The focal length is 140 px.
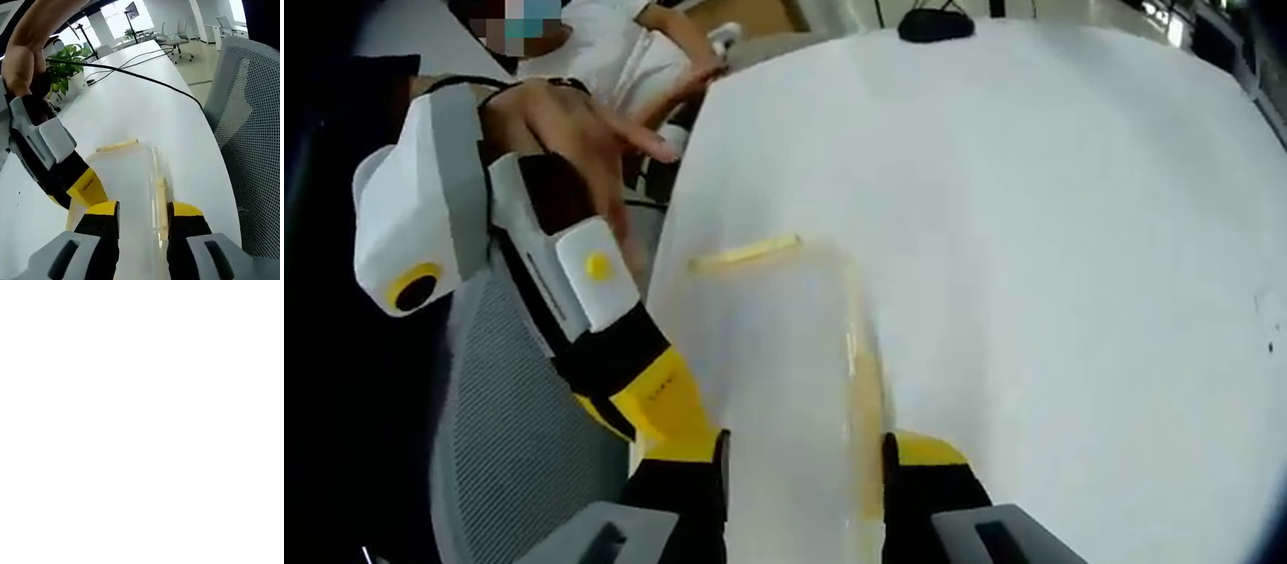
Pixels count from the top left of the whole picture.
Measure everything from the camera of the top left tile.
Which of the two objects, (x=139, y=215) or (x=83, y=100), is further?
(x=83, y=100)

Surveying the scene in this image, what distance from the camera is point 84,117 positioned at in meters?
0.439

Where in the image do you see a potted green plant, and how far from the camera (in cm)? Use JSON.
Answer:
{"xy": [66, 68], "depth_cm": 54.6}

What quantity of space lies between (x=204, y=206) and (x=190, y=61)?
3133mm

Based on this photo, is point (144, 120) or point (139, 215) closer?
point (139, 215)

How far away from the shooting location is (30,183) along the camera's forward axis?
315 mm

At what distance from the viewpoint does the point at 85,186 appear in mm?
94

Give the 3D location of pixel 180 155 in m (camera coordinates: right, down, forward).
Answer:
(0.067, 0.026, 0.221)

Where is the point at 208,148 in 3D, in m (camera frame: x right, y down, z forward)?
(0.116, 0.015, 0.210)

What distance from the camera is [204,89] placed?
1.670 meters

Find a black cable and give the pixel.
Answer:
(133,74)

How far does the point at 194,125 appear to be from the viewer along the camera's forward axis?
253 millimetres

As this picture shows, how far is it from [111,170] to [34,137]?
0.606ft

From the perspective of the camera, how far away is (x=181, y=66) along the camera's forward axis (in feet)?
7.898

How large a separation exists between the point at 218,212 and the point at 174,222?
4.26 inches

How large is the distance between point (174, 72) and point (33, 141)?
1.631ft

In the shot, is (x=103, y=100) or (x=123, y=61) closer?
(x=103, y=100)

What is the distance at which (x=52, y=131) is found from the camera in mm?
82

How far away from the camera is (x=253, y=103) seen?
14.1 cm
